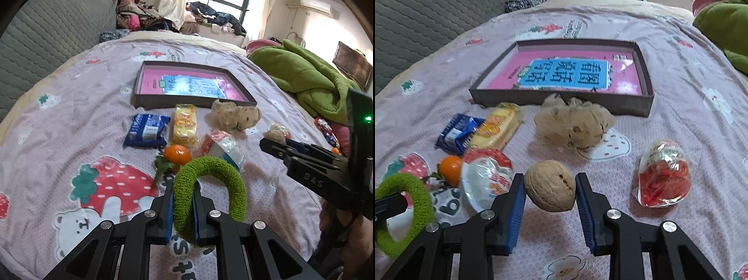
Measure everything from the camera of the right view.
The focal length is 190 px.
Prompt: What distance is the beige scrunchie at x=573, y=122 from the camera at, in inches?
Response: 6.8 in

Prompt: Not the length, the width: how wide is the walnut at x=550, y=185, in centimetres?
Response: 3.0 cm

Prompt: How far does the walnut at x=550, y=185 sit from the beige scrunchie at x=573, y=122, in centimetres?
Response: 8.3 cm

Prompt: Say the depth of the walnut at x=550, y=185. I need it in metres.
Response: 0.101 m

